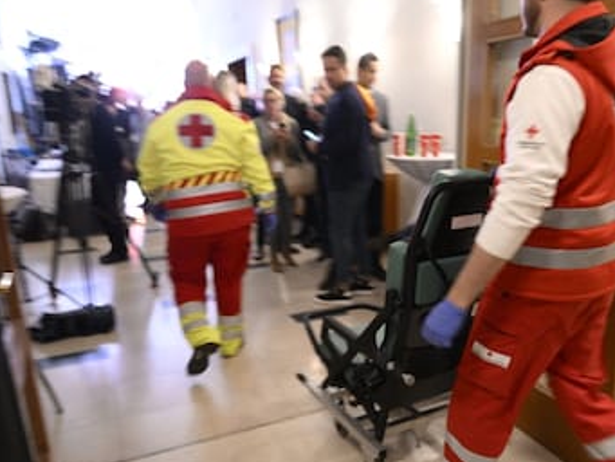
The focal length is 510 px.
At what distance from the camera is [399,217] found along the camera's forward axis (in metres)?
4.26

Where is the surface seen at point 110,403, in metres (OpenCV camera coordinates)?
(-0.89, 0.80, 2.56)

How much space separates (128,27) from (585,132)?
14.6m

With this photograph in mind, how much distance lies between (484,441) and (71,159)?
367 centimetres

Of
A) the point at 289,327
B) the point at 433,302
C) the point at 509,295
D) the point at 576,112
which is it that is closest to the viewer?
the point at 576,112

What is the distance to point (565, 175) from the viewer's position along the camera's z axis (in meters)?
1.18

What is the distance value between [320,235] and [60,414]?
2.55 meters

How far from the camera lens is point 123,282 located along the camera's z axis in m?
4.37

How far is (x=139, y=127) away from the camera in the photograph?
6.65 m

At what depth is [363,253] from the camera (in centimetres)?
389

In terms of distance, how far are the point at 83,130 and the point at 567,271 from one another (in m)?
4.06

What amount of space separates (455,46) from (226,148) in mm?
1990

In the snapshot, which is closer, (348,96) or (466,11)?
(466,11)

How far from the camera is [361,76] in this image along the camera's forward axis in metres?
4.07

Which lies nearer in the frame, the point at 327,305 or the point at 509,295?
the point at 509,295

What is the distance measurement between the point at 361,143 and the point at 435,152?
0.56 meters

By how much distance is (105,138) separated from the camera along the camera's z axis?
4.57 meters

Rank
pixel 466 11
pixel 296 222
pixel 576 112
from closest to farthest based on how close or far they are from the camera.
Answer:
pixel 576 112 < pixel 466 11 < pixel 296 222

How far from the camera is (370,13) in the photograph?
15.6 feet

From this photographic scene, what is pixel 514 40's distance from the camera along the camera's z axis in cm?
232

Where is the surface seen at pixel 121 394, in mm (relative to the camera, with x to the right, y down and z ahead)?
(-870, 783, 2634)

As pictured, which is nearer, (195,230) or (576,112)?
(576,112)

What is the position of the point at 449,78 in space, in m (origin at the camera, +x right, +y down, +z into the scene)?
(1.07, -1.14, 3.67)
